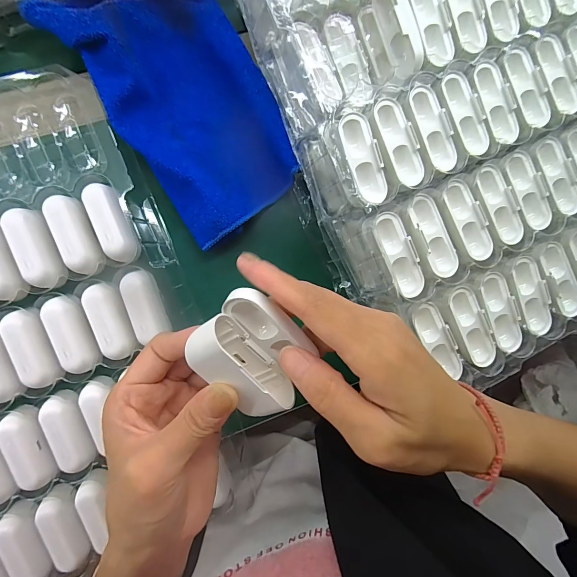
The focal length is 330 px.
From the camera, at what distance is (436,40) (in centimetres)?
25.2

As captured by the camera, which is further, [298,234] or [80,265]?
[298,234]

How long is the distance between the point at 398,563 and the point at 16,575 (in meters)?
0.30

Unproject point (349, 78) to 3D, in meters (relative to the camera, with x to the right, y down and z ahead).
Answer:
(0.047, -0.162, 0.254)

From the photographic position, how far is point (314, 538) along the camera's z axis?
0.725 ft

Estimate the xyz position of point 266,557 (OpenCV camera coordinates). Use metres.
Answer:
(-0.015, 0.178, 0.219)

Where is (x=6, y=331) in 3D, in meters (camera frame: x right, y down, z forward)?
(-0.216, 0.033, 0.252)

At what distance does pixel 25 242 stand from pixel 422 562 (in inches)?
12.89

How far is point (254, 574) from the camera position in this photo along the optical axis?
21.1 centimetres

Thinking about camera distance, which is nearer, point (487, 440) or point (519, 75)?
point (487, 440)

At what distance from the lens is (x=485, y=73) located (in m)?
0.26

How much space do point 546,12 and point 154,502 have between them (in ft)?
1.43

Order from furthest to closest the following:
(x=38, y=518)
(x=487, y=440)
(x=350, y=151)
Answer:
1. (x=38, y=518)
2. (x=350, y=151)
3. (x=487, y=440)

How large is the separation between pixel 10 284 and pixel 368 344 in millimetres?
271

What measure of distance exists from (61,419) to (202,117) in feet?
0.90

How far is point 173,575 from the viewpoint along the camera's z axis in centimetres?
21.2

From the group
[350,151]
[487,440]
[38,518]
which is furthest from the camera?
[38,518]

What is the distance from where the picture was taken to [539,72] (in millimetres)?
265

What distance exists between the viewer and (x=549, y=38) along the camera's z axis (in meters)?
0.27

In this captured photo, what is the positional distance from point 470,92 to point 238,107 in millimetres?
184

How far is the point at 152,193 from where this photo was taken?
28.7cm

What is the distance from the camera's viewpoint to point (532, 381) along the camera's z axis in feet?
3.09
